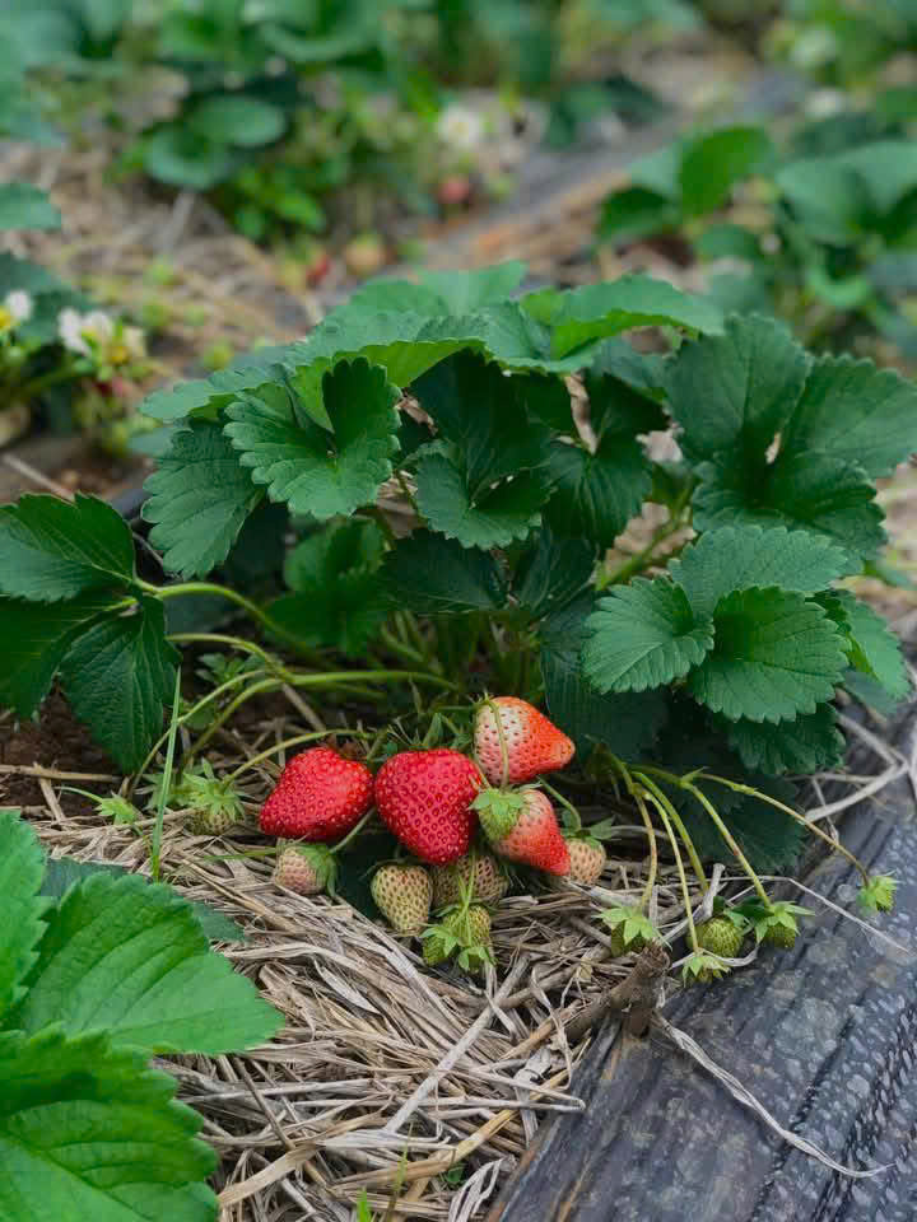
The ripe red strawberry at pixel (429, 802) has a width of 32 mm.
The estimate for the length of the green stalk at pixel (166, 783) is 64 mm.
The unripe green strawberry at pixel (461, 877) lies at roughly 609 mm from the camera.
In reality, the strawberry stem at pixel (796, 817) is 2 mm wide.
The distance from the camera to the green stalk at pixel (166, 783) is 604 mm.
The camera is separated from the cluster of strawberries at pixel (436, 826) by 598 mm.
